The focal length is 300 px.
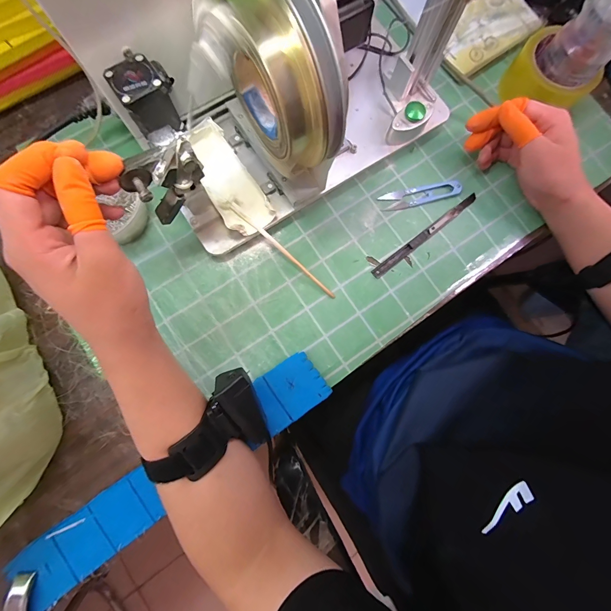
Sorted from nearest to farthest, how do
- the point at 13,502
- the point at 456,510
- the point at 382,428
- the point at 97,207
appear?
1. the point at 97,207
2. the point at 456,510
3. the point at 13,502
4. the point at 382,428

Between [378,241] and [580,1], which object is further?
[580,1]

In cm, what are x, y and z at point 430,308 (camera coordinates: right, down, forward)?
(14.8, 0.4, 35.7)

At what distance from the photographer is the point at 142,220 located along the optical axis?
345mm

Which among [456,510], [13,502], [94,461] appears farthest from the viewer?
[94,461]

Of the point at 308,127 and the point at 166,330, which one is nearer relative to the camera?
the point at 308,127

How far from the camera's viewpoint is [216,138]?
13.06 inches

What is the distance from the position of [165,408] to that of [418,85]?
455mm

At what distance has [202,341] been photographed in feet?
1.11

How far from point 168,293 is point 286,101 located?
9.49 inches

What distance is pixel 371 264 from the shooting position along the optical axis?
36.1 cm

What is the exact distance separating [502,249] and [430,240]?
9.1cm

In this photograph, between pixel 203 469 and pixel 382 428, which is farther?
pixel 382 428

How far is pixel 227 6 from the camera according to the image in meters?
0.19

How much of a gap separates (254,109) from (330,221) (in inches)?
5.96

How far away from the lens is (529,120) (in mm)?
318

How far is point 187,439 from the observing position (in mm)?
241

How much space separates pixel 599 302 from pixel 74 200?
53.4 centimetres

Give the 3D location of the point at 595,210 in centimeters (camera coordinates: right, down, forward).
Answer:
(31.9, -10.4, 33.2)

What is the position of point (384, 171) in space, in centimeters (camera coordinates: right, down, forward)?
(10.0, -16.9, 38.1)

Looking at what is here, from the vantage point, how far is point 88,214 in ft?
0.67

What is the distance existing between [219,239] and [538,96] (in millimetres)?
417

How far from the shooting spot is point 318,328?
347 mm
